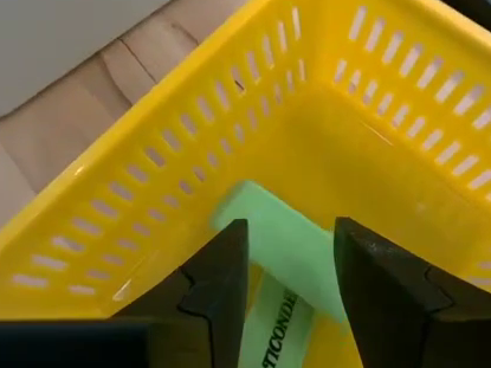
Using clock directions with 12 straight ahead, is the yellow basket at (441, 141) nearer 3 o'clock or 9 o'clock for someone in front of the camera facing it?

9 o'clock

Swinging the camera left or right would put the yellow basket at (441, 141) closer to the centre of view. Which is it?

Right

